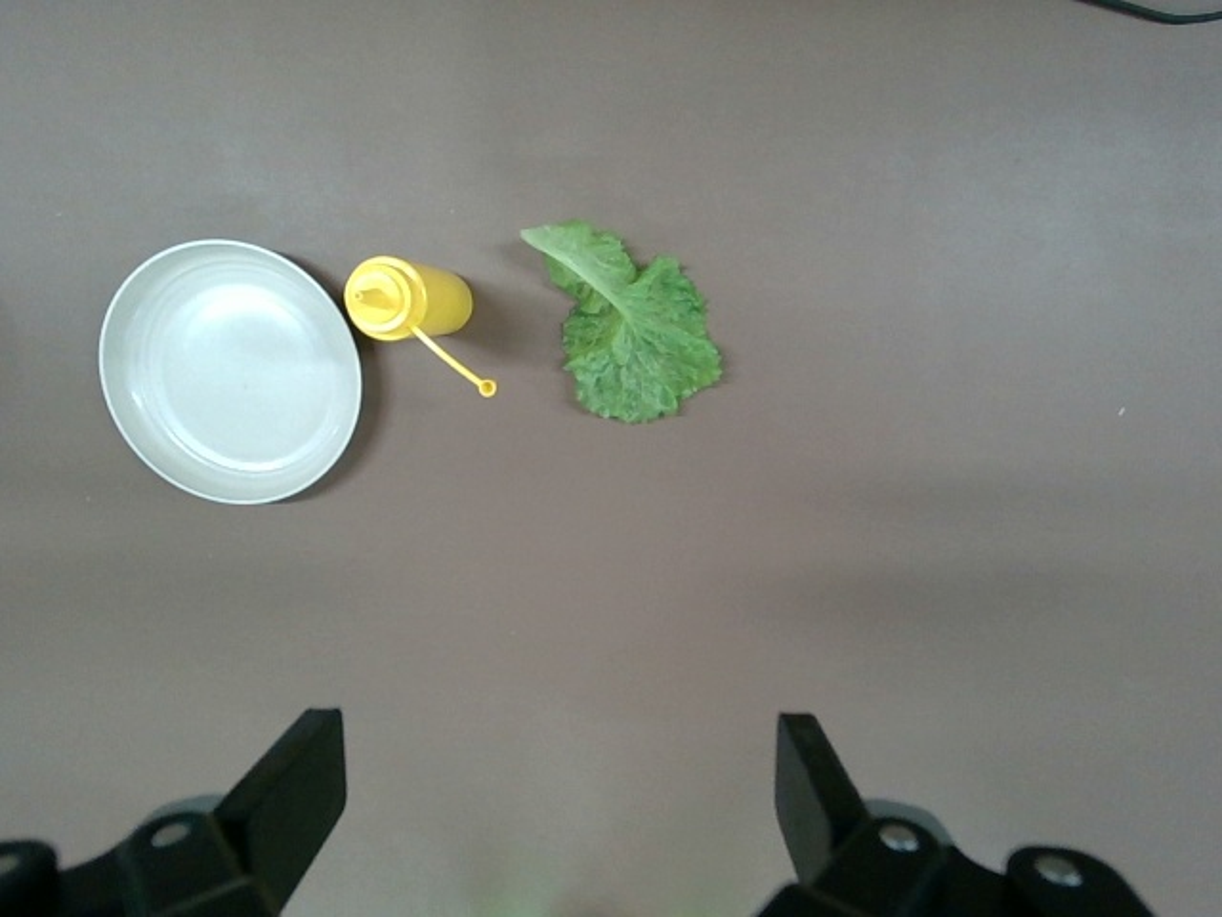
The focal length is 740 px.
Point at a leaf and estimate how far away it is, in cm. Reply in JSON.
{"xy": [642, 354], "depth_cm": 54.7}
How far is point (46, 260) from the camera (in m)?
0.559
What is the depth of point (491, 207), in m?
0.543
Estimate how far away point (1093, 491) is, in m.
0.578
